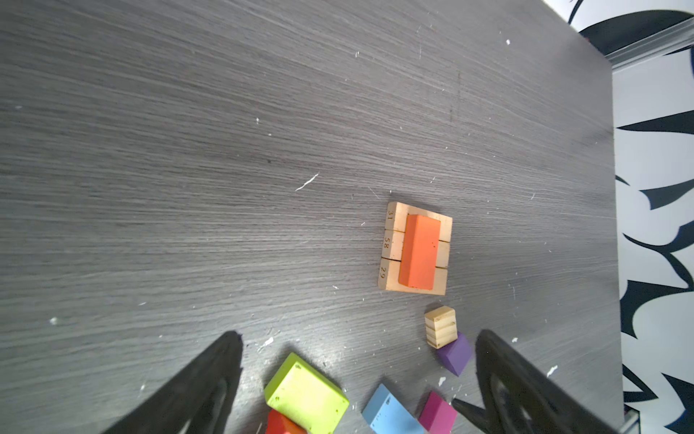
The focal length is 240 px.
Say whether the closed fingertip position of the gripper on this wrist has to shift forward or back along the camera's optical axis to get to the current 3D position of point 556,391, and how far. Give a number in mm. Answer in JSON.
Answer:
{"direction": "back", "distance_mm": 29}

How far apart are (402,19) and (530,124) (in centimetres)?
25.8

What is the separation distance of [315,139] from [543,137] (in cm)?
38.9

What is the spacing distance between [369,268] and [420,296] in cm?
7.0

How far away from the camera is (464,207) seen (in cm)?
29.0

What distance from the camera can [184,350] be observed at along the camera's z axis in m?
0.154

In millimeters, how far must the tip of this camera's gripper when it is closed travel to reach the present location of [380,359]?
155

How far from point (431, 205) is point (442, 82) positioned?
0.138 m

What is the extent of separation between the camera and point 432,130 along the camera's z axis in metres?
0.271

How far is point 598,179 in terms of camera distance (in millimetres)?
490

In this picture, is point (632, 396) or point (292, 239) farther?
point (632, 396)

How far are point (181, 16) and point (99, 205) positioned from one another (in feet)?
0.409

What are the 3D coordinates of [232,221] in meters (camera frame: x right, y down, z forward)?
(-0.085, 0.009, 0.171)

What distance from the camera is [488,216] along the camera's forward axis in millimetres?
312

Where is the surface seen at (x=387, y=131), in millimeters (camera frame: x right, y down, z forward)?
(34, -71, 241)

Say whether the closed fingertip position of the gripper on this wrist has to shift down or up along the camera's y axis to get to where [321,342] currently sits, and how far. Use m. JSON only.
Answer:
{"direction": "down", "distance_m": 0.051}

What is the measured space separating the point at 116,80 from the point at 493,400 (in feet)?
0.791

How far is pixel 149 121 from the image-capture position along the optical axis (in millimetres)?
152

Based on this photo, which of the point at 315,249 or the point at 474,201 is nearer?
the point at 315,249

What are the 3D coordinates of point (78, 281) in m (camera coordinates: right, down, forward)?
(-0.152, 0.038, 0.134)

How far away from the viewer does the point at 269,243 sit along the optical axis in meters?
0.182

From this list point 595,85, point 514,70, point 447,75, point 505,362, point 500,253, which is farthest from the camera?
point 595,85

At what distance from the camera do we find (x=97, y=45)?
14.2cm

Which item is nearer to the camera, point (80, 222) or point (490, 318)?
point (80, 222)

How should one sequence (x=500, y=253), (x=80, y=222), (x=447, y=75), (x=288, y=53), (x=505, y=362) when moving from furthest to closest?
(x=500, y=253), (x=447, y=75), (x=288, y=53), (x=80, y=222), (x=505, y=362)

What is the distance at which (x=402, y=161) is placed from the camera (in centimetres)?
24.8

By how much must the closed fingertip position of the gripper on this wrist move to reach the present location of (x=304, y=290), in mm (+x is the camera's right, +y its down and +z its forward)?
(-39, 10, 98)
